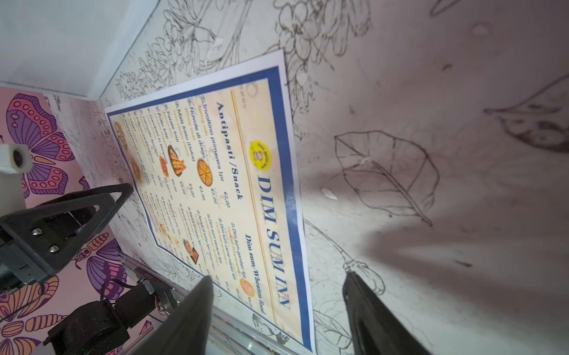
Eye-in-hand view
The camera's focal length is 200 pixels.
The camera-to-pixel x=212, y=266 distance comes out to 23 cm.
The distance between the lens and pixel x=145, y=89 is 19 cm.
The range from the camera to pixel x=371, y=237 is 10 cm.
